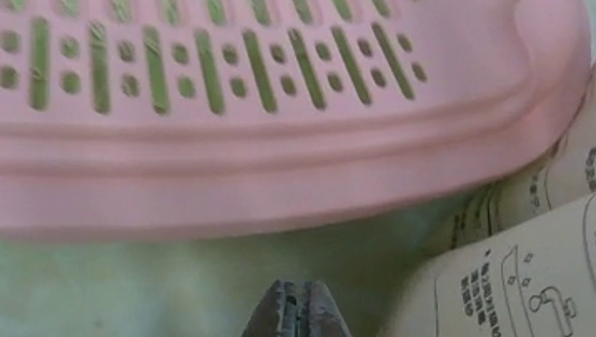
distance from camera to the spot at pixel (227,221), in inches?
6.8 in
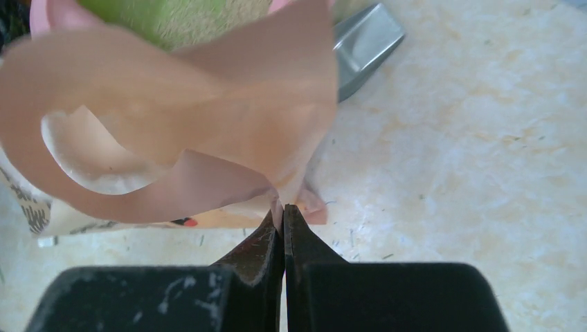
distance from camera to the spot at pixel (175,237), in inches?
16.1 in
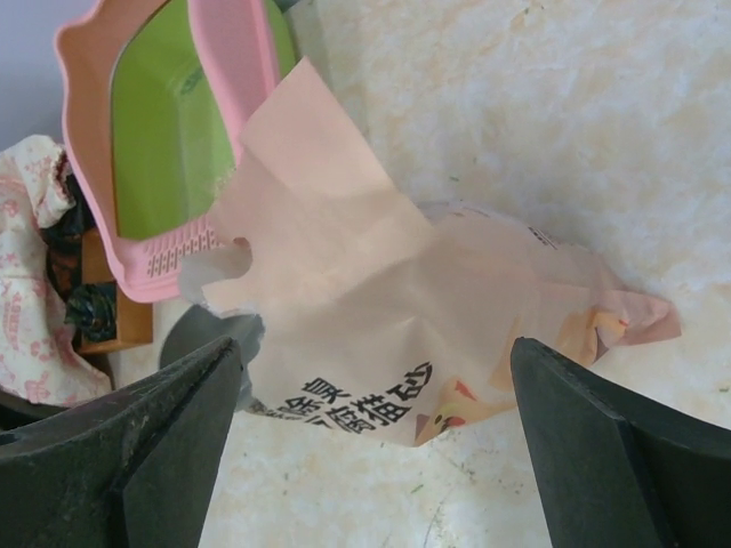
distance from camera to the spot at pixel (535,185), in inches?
16.0 in
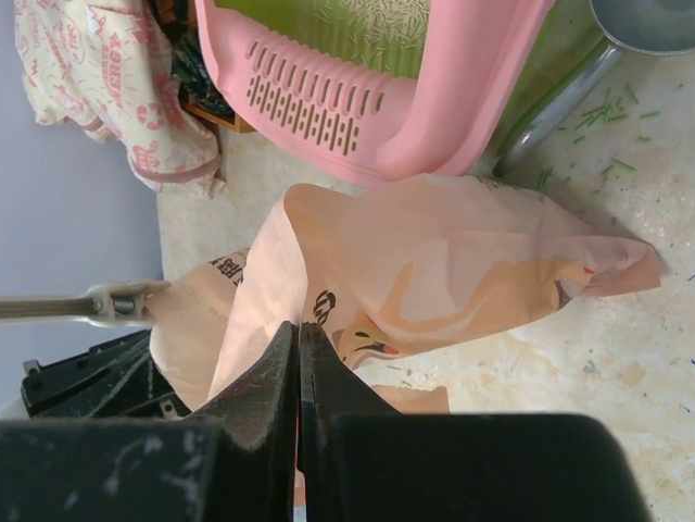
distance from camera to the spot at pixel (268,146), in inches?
20.4 in
